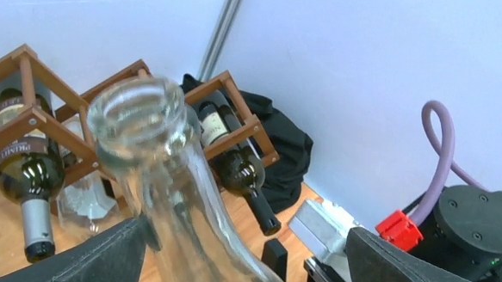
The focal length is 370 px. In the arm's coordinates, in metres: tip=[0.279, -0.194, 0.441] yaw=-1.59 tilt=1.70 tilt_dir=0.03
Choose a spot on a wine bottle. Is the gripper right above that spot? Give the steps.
Wine bottle: at (236, 165)
Going straight down, the gripper lands: below the picture
Offset right in the picture ≈ 0.073 m
Offset up in the picture ≈ 0.356 m
Picture right, in the arm's axes = (cos(yaw), sin(yaw)) = (cos(-1.59), sin(-1.59)) = (-0.019, -1.000)
Picture up, in the arm's axes = (-sin(yaw), cos(yaw)) = (1.000, -0.019)
Move = offset right * picture right + offset up * picture up = 0.073 * (-0.019, -1.000) + 0.356 * (1.000, -0.019) = (0.355, -0.080) m
New position = tip + move = (0.279, -0.194) + (0.355, -0.080) = (0.634, -0.274) m
Distance to move = sqrt(0.355^2 + (-0.080)^2) = 0.364 m
Lined up (within 0.02 m)? 0.364 >= 0.02, so no
